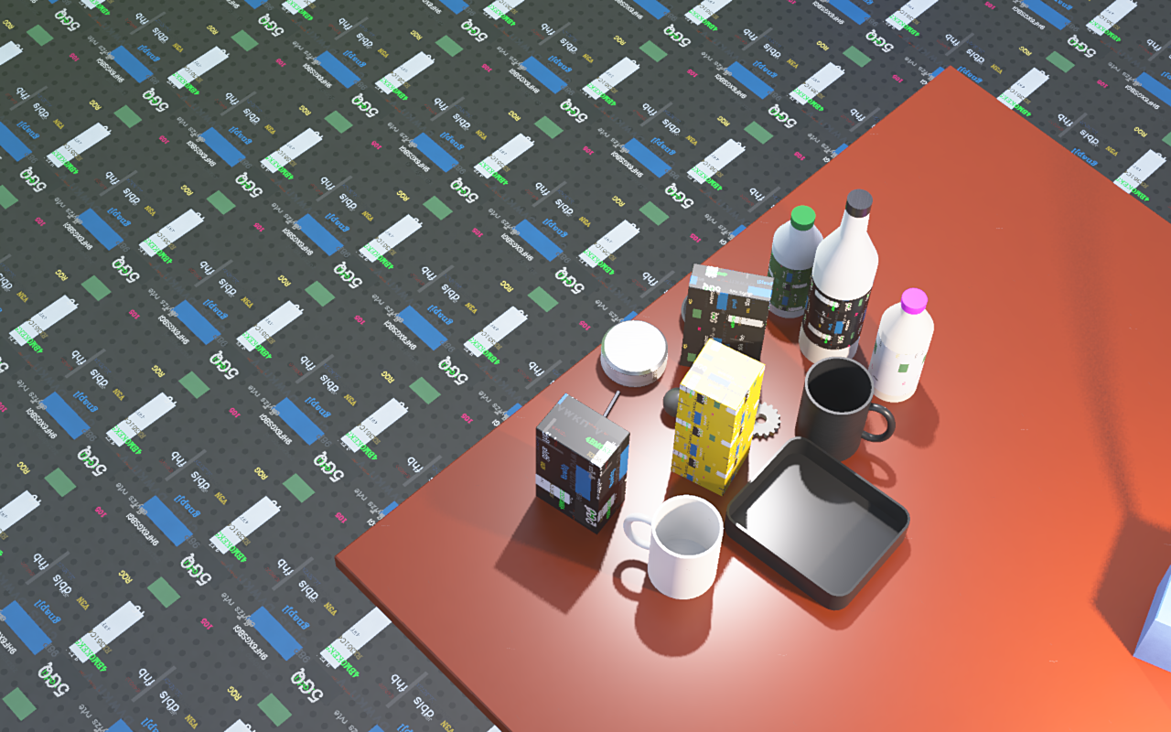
From where the picture was taken, the gear at (769, 423) is about 8.1 feet away.
Of the spot at pixel (983, 557) and the spot at pixel (341, 631), the shallower in depth is the spot at pixel (983, 557).
The distance from the camera to the box at (716, 416) is 7.5 feet.
In the real scene, the tray at (816, 522) and the gear at (769, 423) are separated by 0.5 feet, point to point.
The camera sees the spot at pixel (579, 490) at a depth of 7.7 feet.
The spot at pixel (744, 417) and the spot at pixel (805, 158) differ in depth, and the closer of them is the spot at pixel (744, 417).
